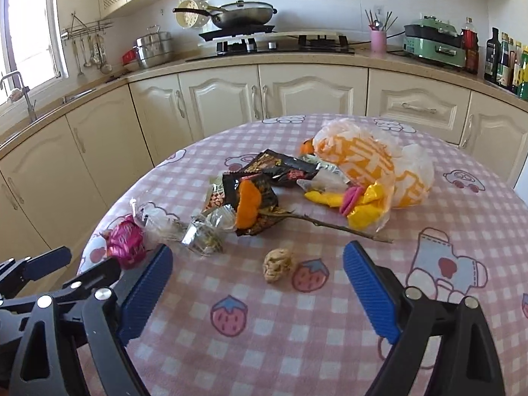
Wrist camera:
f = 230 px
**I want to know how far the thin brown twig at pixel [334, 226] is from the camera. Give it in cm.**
19.0 cm.

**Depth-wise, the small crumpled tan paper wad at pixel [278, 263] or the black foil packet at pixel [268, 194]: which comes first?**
The small crumpled tan paper wad.

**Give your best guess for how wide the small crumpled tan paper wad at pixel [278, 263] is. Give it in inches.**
0.9 in.

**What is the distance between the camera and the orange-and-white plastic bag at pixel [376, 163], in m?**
0.191 m.

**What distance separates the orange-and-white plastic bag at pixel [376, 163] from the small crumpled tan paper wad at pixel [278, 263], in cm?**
12.2 cm.

